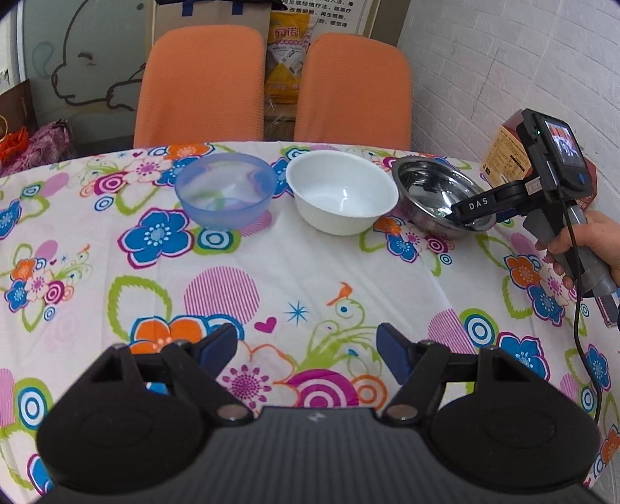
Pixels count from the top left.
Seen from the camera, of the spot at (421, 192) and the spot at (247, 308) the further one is the spot at (421, 192).
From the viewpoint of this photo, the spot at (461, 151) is 80 centimetres away.
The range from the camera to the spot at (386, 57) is 72 centimetres.
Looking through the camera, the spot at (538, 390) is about 6 centimetres away.
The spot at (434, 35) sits 78 centimetres from the camera.
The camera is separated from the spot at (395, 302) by 25 centimetres.
